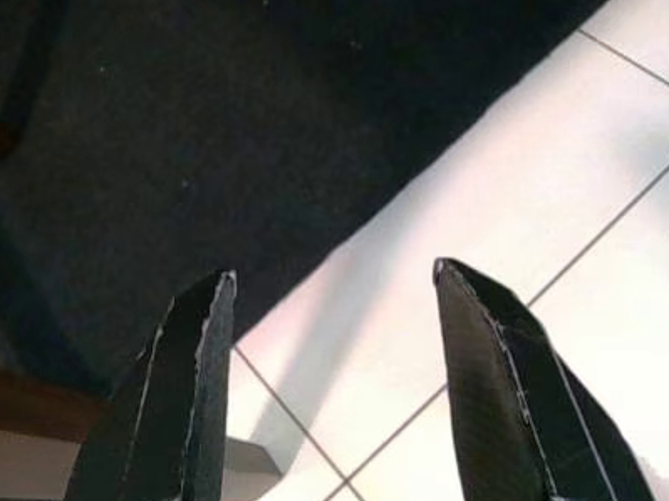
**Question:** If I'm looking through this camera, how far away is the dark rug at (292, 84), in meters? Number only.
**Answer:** 0.822

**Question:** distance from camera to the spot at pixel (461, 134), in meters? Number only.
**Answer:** 0.760

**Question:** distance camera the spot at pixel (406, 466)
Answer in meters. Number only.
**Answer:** 0.663

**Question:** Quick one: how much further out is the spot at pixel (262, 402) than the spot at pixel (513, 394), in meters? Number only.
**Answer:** 0.630

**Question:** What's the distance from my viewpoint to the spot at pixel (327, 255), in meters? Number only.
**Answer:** 0.748

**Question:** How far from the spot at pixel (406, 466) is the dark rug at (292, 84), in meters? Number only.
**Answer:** 0.452

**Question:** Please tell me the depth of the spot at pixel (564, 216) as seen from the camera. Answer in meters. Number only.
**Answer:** 0.711

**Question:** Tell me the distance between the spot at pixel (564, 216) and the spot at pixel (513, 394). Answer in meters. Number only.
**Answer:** 0.667

